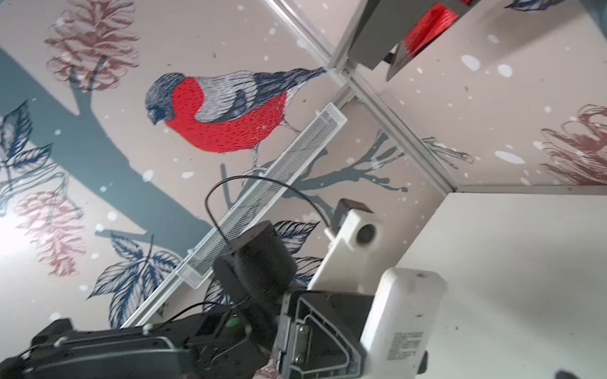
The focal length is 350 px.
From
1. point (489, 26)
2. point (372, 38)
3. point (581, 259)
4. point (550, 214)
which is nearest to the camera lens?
point (372, 38)

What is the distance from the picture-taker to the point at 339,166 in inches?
34.67

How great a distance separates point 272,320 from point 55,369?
0.227 meters

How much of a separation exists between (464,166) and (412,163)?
14.9 centimetres

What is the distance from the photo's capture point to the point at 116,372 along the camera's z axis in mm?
417

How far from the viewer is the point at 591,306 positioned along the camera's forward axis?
33.7cm

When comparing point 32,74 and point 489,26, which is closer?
point 489,26

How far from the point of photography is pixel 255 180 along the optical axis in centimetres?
84.4

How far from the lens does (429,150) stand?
0.853 metres

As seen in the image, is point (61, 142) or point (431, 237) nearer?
point (431, 237)

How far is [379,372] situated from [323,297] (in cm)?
7.6

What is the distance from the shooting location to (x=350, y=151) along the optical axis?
0.882 m

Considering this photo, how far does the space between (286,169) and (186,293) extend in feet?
1.101

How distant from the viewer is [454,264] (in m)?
0.619

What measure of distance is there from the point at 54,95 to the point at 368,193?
68.3 cm

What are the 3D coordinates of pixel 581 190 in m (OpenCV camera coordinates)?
(0.433, 0.002, 0.473)

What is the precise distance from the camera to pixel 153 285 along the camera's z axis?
85.0 cm

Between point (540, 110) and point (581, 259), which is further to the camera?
point (540, 110)

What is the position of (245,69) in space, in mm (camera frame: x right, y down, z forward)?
(-124, -260, 861)

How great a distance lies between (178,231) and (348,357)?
2.222 feet

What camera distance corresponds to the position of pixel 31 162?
0.831m

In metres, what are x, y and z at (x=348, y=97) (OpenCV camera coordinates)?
(0.116, -0.210, 0.854)

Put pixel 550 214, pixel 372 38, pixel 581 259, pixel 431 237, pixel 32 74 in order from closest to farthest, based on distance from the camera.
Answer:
pixel 372 38 < pixel 581 259 < pixel 550 214 < pixel 431 237 < pixel 32 74
